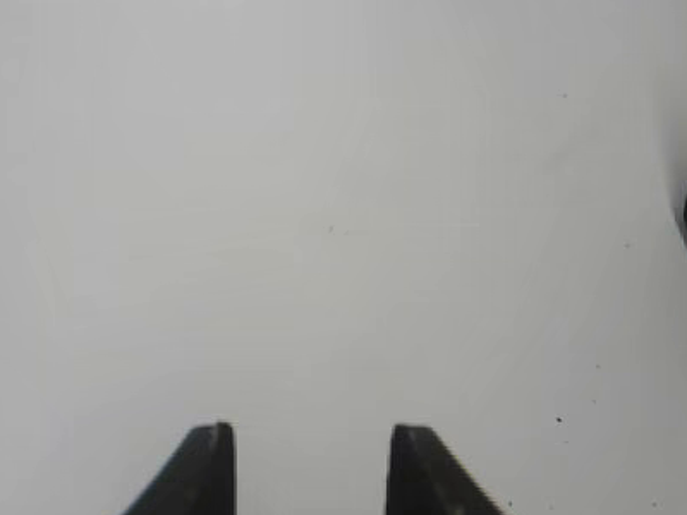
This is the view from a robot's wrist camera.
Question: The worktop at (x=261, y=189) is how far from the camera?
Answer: 475 millimetres.

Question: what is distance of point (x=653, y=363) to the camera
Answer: 418 millimetres.

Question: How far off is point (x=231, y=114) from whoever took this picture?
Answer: 518 millimetres.

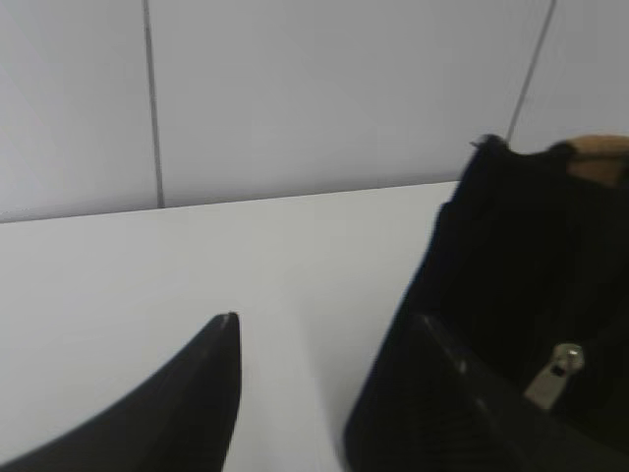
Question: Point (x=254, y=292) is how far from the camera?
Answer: 340 millimetres.

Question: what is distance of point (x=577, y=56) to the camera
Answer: 513 millimetres.

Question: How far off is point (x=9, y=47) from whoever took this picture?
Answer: 364 millimetres.

